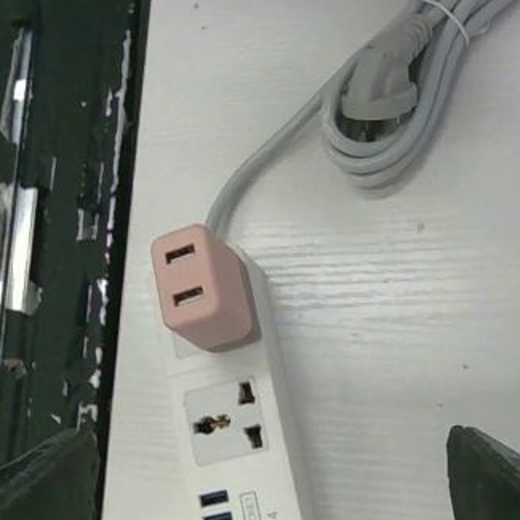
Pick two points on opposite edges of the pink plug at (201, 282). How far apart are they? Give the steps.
Real size ≈ 5.1 cm
Opposite edges: (191, 227), (215, 349)
Size in the image = sqrt((215 - 191)^2 + (349 - 227)^2) = 124 px
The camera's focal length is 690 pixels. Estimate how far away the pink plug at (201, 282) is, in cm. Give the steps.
Depth = focal length * real size / size in the image = 690 * 5.1 / 124 = 28.4 cm
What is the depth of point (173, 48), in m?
0.378
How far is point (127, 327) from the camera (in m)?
0.356
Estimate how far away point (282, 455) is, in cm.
29.5
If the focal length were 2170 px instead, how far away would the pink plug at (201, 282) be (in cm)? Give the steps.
Depth = focal length * real size / size in the image = 2170 * 5.1 / 124 = 89.2 cm
